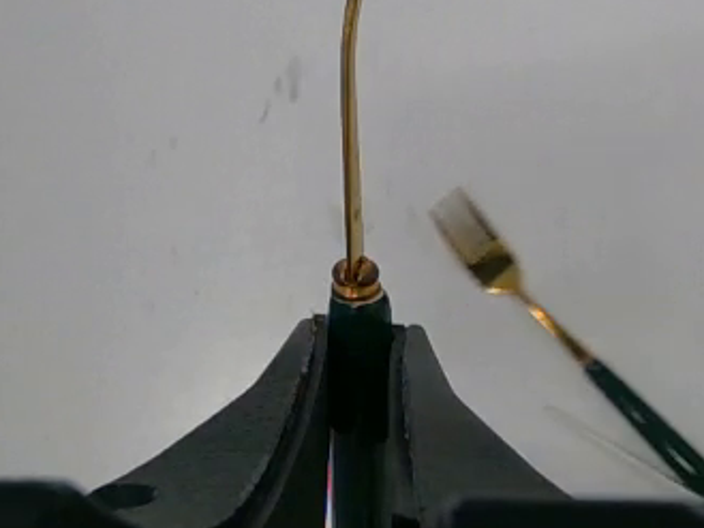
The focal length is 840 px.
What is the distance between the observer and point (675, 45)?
0.447 meters

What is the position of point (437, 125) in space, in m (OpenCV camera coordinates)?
(0.046, -0.075, 0.447)

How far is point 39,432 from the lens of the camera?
42.4 cm

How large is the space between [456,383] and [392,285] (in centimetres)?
5.9

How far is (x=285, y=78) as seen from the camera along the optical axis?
461 mm

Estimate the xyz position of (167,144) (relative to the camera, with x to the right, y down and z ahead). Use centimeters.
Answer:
(-9.9, -6.5, 45.6)

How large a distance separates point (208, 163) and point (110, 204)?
0.056 metres

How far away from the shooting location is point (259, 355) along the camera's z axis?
1.392 ft

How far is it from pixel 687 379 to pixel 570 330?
2.43 inches

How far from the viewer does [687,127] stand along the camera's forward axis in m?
0.435

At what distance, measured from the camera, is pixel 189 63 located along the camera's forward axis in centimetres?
46.7

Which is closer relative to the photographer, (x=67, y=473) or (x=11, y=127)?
(x=67, y=473)

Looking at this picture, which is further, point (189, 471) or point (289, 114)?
point (289, 114)

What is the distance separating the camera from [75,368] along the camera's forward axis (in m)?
0.430

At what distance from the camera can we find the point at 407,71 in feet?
1.496

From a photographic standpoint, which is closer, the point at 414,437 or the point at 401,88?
the point at 414,437

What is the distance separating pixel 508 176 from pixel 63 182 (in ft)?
0.779

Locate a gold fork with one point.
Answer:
(354, 1)
